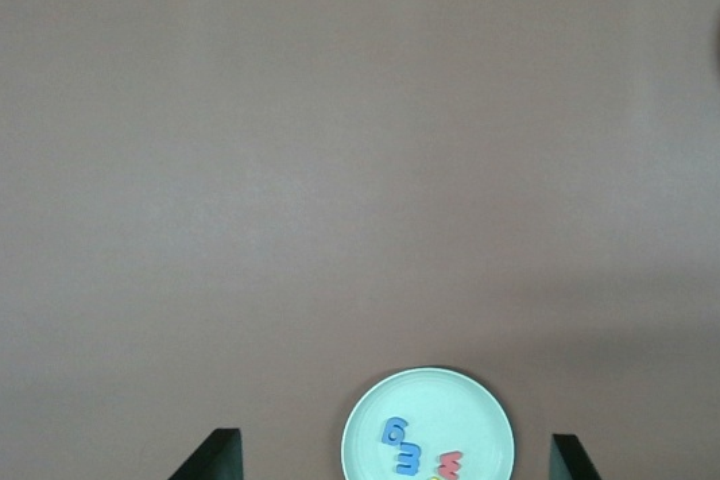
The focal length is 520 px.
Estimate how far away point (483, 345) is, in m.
0.623
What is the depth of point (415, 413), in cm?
62.0
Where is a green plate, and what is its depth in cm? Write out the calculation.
Pixel: (424, 417)
Endpoints: (341, 452), (513, 452)
Size in the image = 513 - 341 = 172 px
Actual size ~ 19.9 cm
Distance = focal length * actual size / size in the image = 520 * 19.9 / 172 = 60.2 cm
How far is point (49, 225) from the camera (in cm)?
60.3
